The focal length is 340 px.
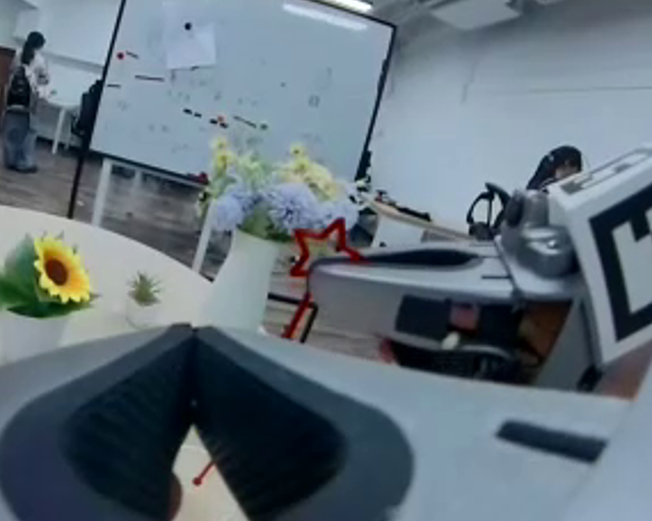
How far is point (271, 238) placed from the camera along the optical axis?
1.483 feet

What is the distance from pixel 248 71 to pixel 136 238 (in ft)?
5.988

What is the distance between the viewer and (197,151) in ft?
4.223

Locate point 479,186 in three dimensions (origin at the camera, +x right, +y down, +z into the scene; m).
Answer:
(1.582, -0.677, 3.596)

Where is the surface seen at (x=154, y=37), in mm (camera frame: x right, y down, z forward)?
(-645, -885, 1055)

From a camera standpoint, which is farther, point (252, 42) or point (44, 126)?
point (44, 126)

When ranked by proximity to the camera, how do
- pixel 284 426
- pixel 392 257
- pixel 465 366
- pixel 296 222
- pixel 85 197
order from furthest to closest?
pixel 85 197 → pixel 296 222 → pixel 392 257 → pixel 465 366 → pixel 284 426

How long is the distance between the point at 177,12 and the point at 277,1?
43.0 centimetres

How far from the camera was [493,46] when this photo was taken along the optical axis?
11.225 feet

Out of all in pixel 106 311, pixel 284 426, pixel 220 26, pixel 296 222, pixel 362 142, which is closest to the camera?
pixel 284 426

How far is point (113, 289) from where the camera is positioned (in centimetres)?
58.1

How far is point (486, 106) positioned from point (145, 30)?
3.574 metres

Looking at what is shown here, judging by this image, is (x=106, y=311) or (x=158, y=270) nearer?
(x=106, y=311)

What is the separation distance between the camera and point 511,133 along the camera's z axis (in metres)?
3.296

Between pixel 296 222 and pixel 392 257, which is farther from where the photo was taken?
pixel 296 222

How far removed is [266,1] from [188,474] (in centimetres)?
149.7

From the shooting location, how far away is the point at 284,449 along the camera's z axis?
0.083m

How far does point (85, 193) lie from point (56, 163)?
3.241 ft

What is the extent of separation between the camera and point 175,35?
1.077 meters

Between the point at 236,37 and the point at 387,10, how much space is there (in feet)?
12.557

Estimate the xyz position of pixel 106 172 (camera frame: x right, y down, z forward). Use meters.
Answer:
(-1.281, -0.476, 1.709)

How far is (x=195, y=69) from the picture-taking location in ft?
3.792

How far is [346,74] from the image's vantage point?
1333mm
